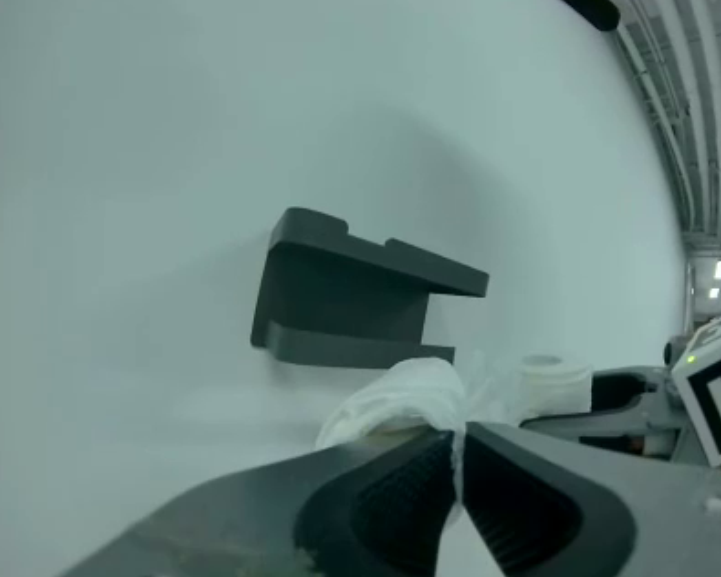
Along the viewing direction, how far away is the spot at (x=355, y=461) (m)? 0.07
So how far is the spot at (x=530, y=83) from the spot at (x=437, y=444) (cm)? 61
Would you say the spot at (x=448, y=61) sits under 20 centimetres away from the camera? nope
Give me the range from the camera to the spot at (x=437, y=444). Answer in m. 0.09
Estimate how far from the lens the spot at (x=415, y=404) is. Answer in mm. 101
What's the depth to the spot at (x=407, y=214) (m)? 0.29
